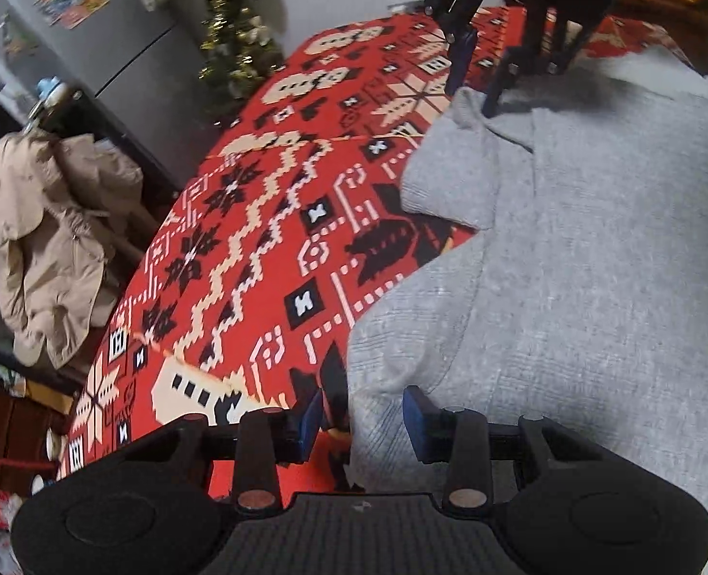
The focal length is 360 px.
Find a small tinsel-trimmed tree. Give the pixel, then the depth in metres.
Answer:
(239, 37), 1.075 metres

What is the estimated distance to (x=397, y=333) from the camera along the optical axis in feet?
0.59

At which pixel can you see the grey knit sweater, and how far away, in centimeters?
[605,264], 15.7 centimeters

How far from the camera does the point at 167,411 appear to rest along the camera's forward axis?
0.23 meters

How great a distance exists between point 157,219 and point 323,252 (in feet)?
4.88

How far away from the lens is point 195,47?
3.964 feet

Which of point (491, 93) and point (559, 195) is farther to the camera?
point (491, 93)

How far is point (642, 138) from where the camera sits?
0.18 meters

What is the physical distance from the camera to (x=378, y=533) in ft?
0.16

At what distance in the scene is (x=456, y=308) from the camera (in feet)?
0.58

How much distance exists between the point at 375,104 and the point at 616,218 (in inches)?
9.56

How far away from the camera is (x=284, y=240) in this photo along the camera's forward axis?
0.27 metres

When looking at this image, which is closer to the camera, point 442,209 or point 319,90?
point 442,209

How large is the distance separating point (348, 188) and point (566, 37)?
0.20 meters

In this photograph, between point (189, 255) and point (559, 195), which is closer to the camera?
point (559, 195)

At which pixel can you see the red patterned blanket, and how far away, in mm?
(268,245), 273 mm

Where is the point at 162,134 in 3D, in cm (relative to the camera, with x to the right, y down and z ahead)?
(-78.3, -63.7, 122.2)

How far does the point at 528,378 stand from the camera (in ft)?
0.48

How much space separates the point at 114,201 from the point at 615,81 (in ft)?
3.38

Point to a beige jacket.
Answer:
(41, 245)

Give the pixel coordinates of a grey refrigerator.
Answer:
(99, 47)

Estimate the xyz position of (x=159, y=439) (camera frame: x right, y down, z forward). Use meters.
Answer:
(-0.051, 0.039, 0.078)
